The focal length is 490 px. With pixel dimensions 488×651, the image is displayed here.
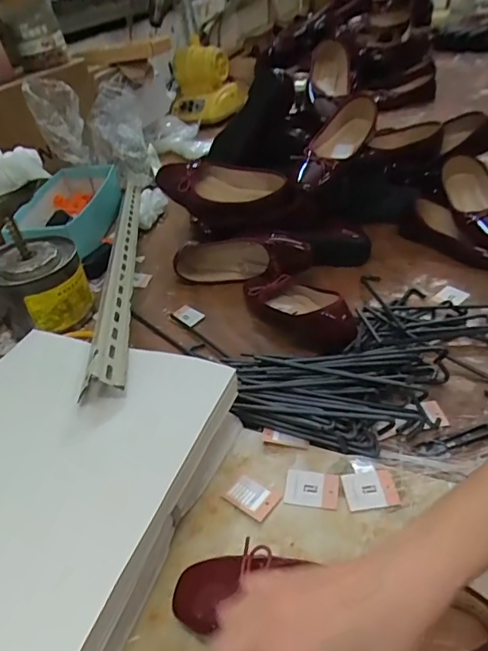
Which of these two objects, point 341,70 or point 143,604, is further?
point 341,70

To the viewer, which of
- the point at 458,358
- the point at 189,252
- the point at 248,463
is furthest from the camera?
the point at 189,252

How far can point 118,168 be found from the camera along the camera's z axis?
3.421ft

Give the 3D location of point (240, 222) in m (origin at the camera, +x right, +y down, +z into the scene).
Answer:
(-0.006, -0.169, 0.798)

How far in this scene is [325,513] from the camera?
46.1 centimetres

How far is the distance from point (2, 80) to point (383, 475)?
933 mm

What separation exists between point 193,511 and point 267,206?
45.8cm

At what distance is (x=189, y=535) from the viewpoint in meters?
0.46

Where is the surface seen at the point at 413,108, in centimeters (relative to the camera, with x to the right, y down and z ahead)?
(44.1, -56.5, 126.6)

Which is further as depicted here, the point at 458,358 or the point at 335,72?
the point at 335,72

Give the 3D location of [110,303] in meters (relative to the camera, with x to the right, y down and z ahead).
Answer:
(-0.162, -0.026, 0.591)

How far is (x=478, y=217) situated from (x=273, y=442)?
1.702ft

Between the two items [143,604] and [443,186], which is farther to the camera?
[443,186]

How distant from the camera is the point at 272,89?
916mm

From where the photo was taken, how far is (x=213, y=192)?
0.81 meters

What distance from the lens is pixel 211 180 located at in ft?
2.62

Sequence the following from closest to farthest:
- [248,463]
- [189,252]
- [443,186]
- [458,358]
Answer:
[248,463] < [458,358] < [189,252] < [443,186]

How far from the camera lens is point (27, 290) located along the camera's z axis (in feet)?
2.21

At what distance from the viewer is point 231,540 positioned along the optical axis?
447mm

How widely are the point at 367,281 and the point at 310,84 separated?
0.36 meters

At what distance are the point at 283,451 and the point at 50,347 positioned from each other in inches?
11.13

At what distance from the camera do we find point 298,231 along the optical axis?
0.80 metres

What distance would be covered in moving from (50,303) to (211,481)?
35.8 cm
